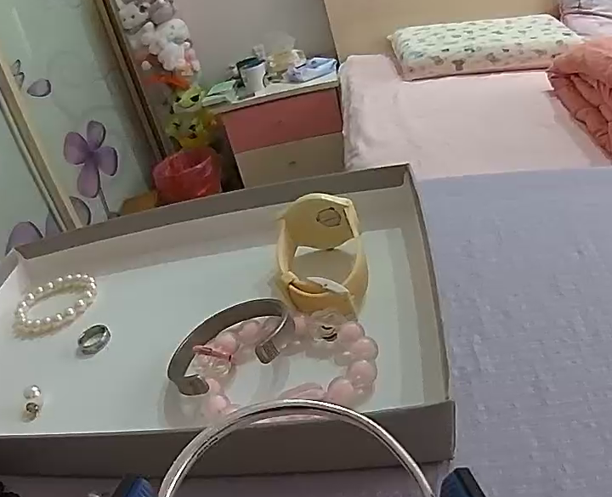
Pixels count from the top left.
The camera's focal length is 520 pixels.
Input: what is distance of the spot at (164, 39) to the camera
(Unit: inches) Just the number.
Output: 75.5
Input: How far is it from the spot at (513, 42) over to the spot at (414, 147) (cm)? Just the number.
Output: 73.3
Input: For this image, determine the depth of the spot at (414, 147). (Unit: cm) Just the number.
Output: 121.8
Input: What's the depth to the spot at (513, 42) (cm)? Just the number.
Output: 157.8
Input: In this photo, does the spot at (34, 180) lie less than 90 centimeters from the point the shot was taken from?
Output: nope
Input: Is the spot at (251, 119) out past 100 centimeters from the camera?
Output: yep
